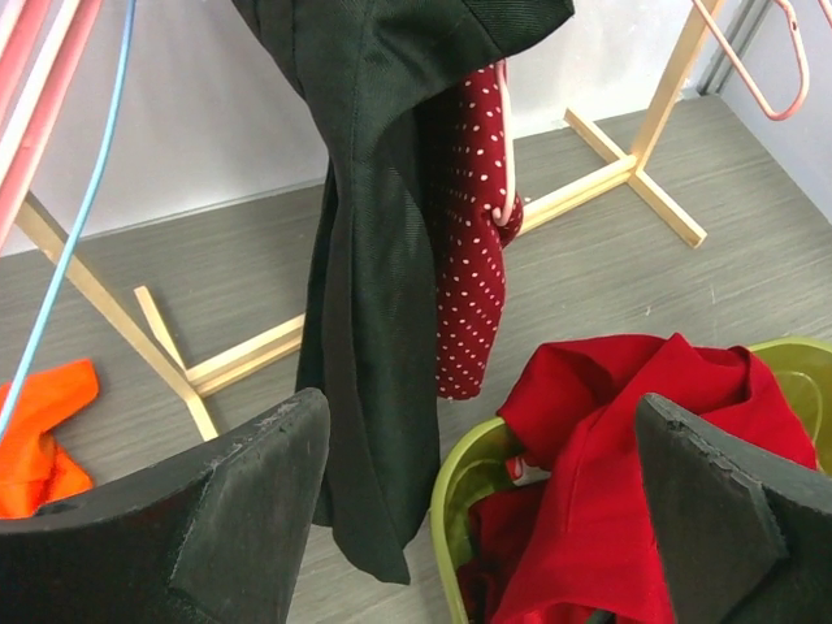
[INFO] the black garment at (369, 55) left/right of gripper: left
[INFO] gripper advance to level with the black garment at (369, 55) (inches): 4
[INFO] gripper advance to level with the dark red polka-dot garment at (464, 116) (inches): 8
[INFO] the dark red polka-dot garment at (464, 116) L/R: left
